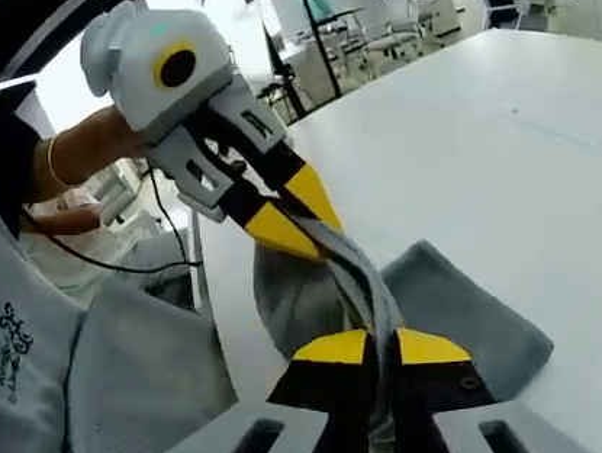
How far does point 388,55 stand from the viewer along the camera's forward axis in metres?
2.761

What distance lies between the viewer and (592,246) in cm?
20.8

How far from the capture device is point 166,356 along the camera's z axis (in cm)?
33.0

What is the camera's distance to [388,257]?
34.5 centimetres

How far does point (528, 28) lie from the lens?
143.9 centimetres

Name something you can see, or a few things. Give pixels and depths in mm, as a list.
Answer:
- towel (464, 307): 252 mm
- table (591, 189): 245 mm

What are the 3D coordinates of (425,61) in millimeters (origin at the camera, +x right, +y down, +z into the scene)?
(358, -498, 775)

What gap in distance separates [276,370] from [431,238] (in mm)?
231

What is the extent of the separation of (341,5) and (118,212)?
421.6cm

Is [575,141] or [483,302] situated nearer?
[483,302]

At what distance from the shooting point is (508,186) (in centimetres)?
32.2

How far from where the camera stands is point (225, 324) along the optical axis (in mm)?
393

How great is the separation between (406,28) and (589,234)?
3.299 meters

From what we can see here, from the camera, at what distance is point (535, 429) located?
0.039 metres

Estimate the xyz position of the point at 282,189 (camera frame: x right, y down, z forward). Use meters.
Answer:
(-0.012, -0.022, 0.186)

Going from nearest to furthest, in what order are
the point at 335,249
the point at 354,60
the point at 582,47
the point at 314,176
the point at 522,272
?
the point at 335,249, the point at 314,176, the point at 522,272, the point at 582,47, the point at 354,60

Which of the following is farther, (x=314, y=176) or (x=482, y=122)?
(x=482, y=122)

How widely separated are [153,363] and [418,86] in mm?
766
